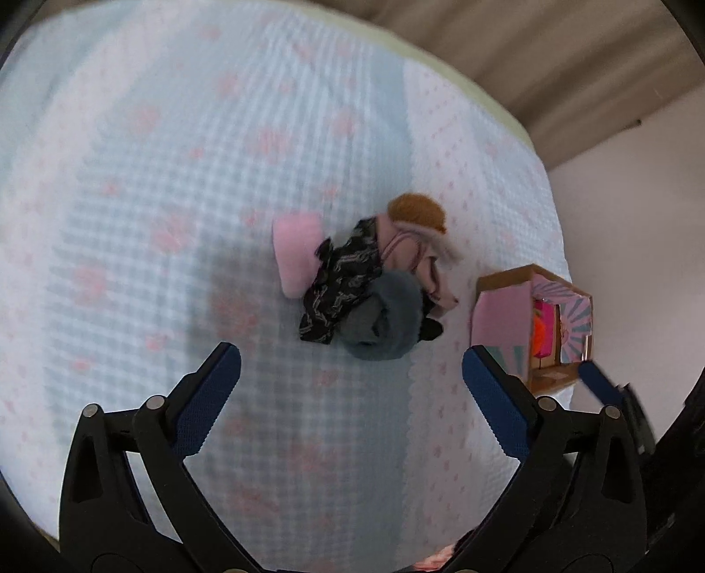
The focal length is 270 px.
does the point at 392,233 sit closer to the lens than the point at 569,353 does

yes

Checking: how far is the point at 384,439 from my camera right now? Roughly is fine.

11 inches

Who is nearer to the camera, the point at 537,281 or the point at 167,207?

the point at 167,207

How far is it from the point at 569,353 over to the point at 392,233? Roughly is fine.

19 inches

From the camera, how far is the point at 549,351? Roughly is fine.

16 inches

